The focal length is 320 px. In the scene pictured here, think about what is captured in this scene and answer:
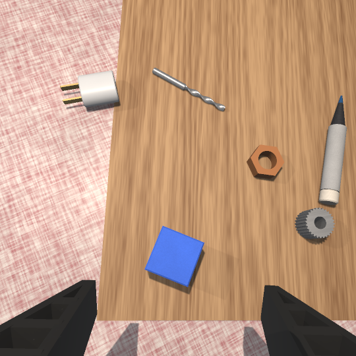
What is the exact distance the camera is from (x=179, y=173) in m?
0.27

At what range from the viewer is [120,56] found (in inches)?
11.57

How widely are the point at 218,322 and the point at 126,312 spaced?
0.07 meters

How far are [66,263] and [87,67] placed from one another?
6.72 inches

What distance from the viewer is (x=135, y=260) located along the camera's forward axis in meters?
0.26

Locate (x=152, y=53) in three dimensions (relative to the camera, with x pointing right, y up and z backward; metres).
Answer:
(-0.024, 0.116, -0.296)

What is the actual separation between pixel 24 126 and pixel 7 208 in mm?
69

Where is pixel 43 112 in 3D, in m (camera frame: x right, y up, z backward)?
(-0.116, 0.056, -0.279)

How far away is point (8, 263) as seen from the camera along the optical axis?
0.25 m

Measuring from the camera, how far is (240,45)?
30.4cm

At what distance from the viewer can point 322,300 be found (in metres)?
0.26

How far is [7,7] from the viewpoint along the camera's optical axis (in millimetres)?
299

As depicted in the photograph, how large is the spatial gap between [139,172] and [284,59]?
0.582 feet

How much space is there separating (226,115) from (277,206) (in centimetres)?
9.4

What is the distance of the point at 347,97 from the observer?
0.30m

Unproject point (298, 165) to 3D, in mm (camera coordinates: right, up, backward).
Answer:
(108, 12, -280)

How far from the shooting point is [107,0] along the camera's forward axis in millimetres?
307

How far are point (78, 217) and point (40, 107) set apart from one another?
0.334 ft
